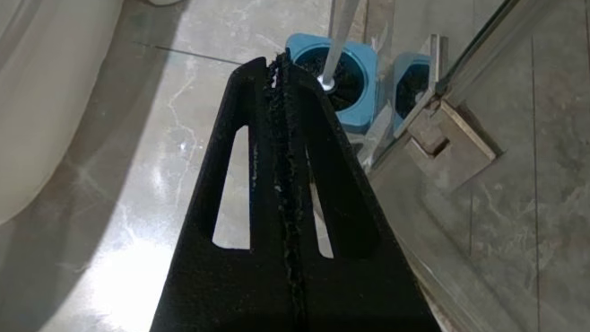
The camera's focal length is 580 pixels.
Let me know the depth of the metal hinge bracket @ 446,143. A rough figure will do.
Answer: The metal hinge bracket @ 446,143 sits about 17 inches away.
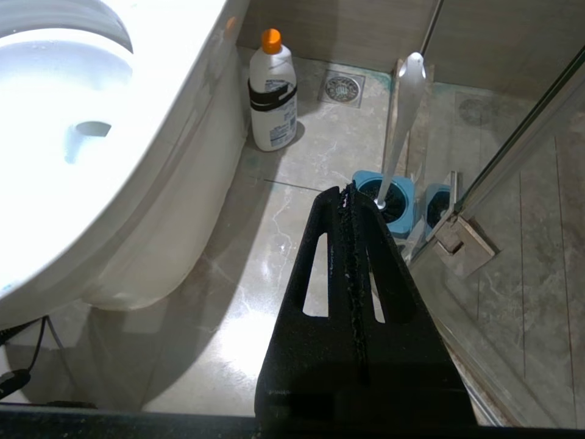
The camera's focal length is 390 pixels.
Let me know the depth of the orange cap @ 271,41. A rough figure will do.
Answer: The orange cap @ 271,41 sits about 24 inches away.
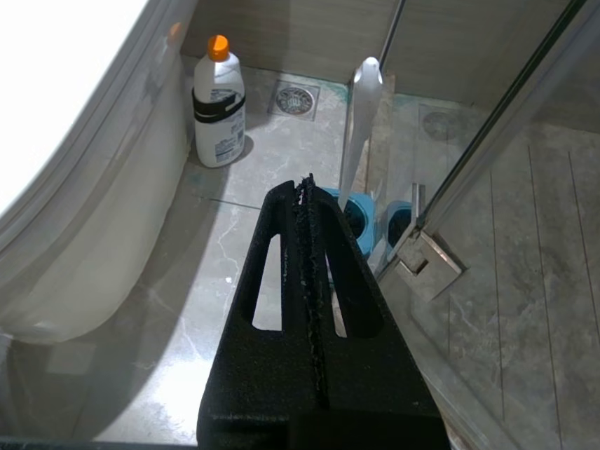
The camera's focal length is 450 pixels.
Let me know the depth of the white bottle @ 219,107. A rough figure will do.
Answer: The white bottle @ 219,107 sits about 27 inches away.
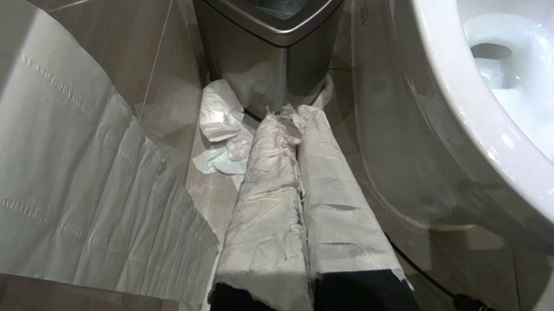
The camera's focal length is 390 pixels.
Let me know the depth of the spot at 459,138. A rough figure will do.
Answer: The spot at 459,138 sits about 14 inches away.
